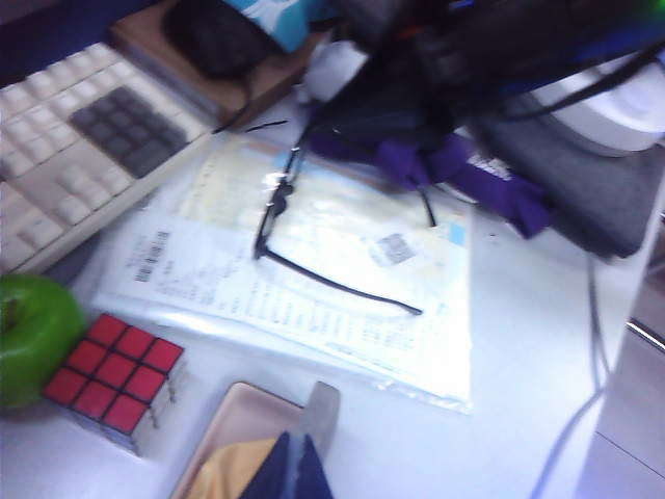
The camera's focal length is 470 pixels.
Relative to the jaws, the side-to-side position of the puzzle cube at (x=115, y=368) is 125 millimetres left.
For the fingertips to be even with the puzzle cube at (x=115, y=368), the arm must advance 145 millimetres.
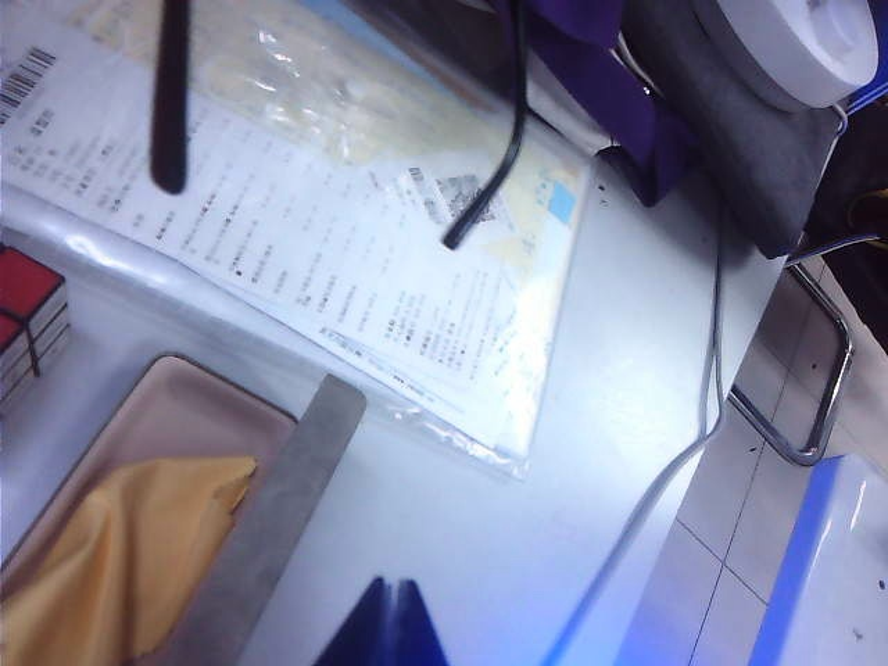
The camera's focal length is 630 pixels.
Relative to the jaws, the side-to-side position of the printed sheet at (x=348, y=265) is 44 millimetres left.
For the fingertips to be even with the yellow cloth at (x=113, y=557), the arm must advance 89 millimetres.
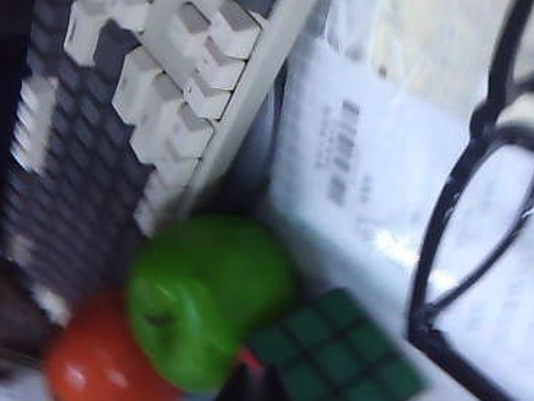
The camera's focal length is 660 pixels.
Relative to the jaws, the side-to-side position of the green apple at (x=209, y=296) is 40 millimetres left.
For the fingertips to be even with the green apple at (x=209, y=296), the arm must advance 136 millimetres.
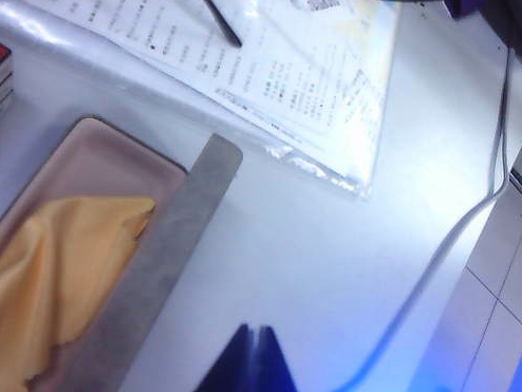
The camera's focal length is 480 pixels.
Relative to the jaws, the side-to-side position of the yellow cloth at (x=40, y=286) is 110 millimetres left.
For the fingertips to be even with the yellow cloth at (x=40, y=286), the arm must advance 92 millimetres.
